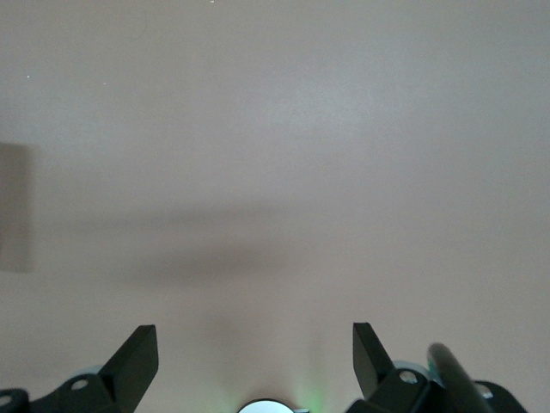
Question: Give me the range from the camera to the spot at column 59, row 102. [cm] Roughly is fine.
Answer: Roughly 61cm.

Question: What's the distance to the spot at column 88, row 96 from the camera position (cm)? Roughly is fine.
Answer: Looks like 61cm.

Question: Are the camera and the spot at column 152, row 194 more than 40cm apart?
Answer: yes

Question: Tell me the distance from the camera to the spot at column 129, row 174. [cm] Roughly is fine.
Answer: Looks like 63cm.

